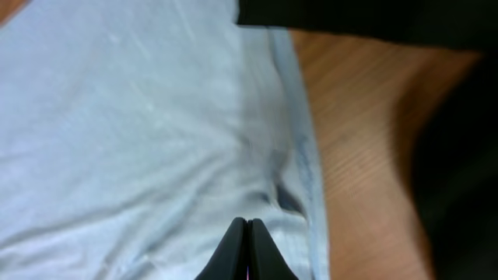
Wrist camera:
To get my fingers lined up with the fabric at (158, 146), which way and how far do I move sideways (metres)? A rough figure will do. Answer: left: 0.06 metres
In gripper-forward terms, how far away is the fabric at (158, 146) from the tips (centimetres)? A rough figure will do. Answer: about 9 centimetres
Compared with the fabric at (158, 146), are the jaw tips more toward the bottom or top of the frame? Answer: bottom
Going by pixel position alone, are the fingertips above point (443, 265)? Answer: yes
